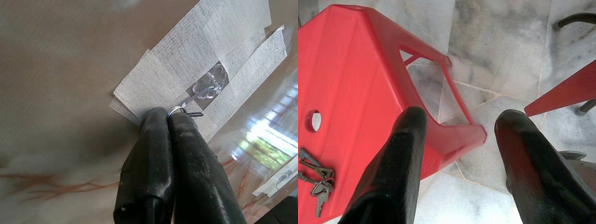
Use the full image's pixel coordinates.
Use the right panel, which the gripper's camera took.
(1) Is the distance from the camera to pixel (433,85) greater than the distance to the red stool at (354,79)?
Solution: yes
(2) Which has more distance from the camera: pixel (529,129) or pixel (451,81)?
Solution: pixel (451,81)
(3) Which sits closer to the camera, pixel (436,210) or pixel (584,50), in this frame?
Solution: pixel (584,50)
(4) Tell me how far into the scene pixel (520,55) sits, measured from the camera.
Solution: 60cm
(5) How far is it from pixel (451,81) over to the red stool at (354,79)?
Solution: 35cm
